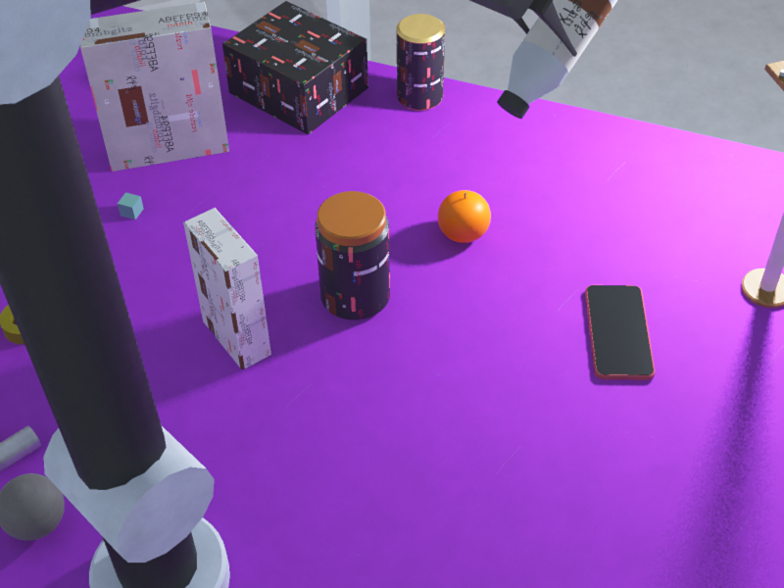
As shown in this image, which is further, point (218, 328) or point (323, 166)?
point (323, 166)

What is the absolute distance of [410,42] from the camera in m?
1.564

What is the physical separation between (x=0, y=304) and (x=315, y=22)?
0.588 meters

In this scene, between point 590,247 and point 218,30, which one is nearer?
point 590,247

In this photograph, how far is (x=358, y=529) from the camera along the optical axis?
1198mm

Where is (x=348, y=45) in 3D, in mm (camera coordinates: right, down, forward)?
(-60, -343, 1611)

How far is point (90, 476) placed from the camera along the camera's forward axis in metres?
0.957

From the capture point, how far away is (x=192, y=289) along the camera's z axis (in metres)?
1.426

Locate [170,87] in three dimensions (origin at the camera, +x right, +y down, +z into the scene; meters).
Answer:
(-0.284, -0.264, 1.496)

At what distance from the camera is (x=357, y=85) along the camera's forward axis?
165.9 centimetres

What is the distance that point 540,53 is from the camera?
3.664 ft

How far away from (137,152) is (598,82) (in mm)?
1823

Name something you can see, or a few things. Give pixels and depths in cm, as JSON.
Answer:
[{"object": "ball", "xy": [30, 507], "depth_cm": 115.1}]

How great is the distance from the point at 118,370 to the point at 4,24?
0.321 metres

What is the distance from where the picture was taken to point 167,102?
151.1 cm

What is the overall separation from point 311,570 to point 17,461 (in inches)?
13.58

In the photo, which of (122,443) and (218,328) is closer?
(122,443)

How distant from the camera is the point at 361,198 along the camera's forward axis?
132.7cm
